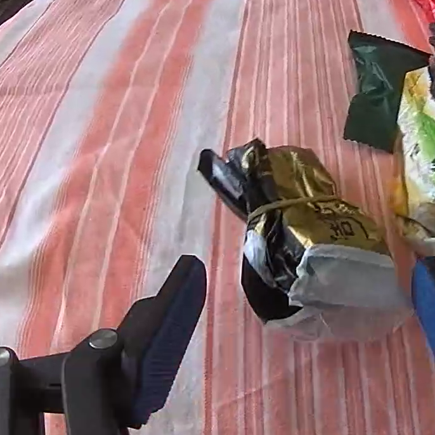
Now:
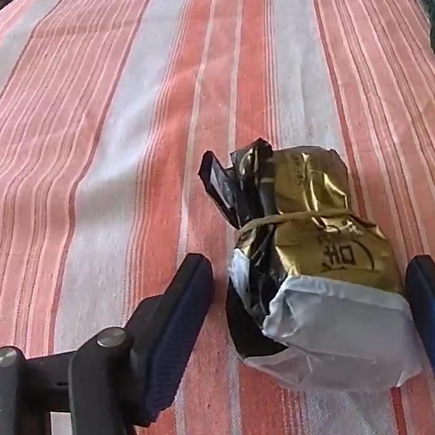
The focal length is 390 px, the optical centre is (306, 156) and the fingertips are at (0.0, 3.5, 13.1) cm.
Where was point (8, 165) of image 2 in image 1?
out of view
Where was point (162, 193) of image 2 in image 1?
[49, 280]
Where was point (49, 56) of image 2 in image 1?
out of view
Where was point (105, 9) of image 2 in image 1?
[43, 68]
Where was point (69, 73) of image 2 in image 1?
[1, 141]
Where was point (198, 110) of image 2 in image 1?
[91, 199]
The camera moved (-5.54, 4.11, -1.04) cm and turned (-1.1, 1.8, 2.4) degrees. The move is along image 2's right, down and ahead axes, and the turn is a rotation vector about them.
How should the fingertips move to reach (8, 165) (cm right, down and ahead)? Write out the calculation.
Match in image 1: out of view, so can't triangulate
Depth ≈ 14.0 cm
Right of the camera ≈ -13.7 cm
Down from the camera ≈ 0.4 cm
From the fingertips = (right, down, depth) - fingertips = (-13.7, 0.4, 14.0) - (0.0, 3.5, 13.1) = (-13.7, -3.1, 0.9) cm
Would closing now pinch that exact spot? no
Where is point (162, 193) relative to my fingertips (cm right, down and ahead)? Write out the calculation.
Match in image 1: (49, 280)
Lens distortion: too large to triangulate
Depth ≈ 13.8 cm
Right of the camera ≈ -5.4 cm
Down from the camera ≈ 1.4 cm
From the fingertips = (right, down, depth) - fingertips = (-5.4, 1.4, 13.8) - (0.0, 3.5, 13.1) = (-5.4, -2.1, 0.7) cm
Would closing now pinch that exact spot? no
